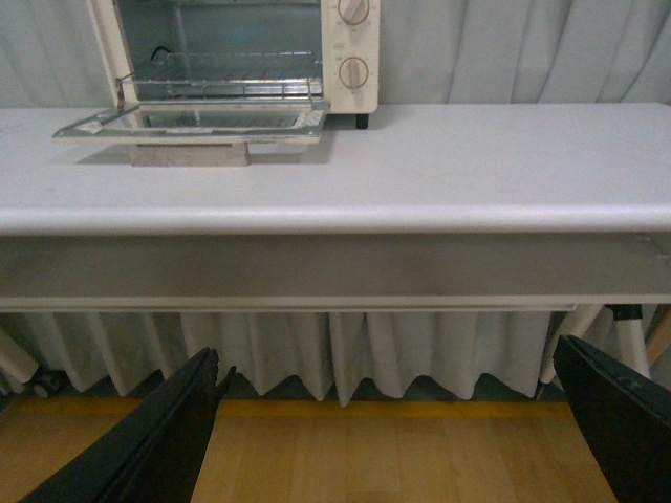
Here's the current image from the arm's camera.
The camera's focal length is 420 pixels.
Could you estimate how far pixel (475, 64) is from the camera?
66.7 cm
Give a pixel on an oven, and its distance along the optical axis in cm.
(352, 52), 54.0 cm
